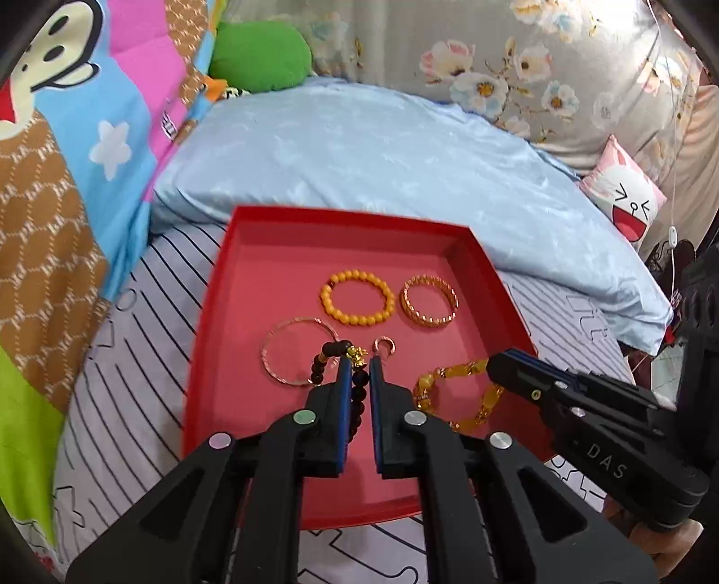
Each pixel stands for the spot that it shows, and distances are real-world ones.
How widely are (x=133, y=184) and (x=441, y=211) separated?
0.362 meters

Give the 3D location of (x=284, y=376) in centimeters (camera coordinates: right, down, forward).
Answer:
(-5.3, 6.0, 18.6)

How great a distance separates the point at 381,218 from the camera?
25.7cm

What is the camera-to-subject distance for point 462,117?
0.751 m

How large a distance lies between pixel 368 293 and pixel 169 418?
0.644 ft

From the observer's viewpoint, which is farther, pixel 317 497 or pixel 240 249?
pixel 240 249

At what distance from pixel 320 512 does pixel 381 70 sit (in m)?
1.083

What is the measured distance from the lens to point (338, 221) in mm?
253

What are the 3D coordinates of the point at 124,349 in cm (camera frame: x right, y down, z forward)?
(-19.0, 4.6, 16.1)

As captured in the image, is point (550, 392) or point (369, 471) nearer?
point (550, 392)

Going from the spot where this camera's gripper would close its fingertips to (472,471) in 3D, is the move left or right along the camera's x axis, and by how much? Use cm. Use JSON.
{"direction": "right", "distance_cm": 3.3}

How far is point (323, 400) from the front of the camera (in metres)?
0.091

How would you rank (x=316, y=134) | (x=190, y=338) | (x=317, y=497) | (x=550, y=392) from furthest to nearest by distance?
(x=316, y=134) → (x=190, y=338) → (x=317, y=497) → (x=550, y=392)

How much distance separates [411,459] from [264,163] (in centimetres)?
33.7

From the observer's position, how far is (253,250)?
0.835 ft

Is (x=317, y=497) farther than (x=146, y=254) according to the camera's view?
No

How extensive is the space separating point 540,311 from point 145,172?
19.81 inches

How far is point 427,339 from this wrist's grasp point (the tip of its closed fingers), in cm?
11.7

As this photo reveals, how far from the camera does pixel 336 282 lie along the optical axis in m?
0.247

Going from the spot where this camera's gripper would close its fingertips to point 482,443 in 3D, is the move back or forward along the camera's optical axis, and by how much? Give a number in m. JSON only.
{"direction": "back", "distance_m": 0.064}

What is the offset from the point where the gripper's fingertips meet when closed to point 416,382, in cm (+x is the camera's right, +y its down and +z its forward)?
(4.4, 3.4, 7.0)

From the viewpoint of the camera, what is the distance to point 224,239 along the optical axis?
0.193 metres

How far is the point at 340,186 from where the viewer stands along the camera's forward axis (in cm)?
29.6

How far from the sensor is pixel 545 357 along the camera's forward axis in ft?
0.799

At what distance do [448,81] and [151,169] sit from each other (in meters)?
0.961

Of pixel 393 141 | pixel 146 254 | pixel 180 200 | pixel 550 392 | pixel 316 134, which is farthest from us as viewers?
pixel 393 141

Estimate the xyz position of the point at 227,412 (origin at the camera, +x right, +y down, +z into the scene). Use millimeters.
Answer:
(-88, 81, 158)
